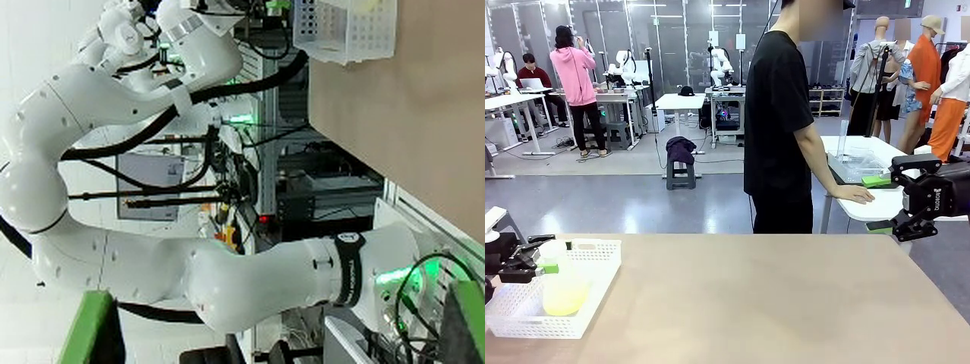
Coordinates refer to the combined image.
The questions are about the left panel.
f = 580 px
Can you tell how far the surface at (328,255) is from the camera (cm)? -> It's about 92.6cm away.
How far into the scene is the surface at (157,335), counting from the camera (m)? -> It's roughly 3.881m from the lens.
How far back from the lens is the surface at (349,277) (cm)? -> The depth is 92.3cm.
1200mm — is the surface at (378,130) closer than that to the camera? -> Yep
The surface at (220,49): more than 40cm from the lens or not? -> Yep
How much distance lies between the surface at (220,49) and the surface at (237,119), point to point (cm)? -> About 115.8cm.
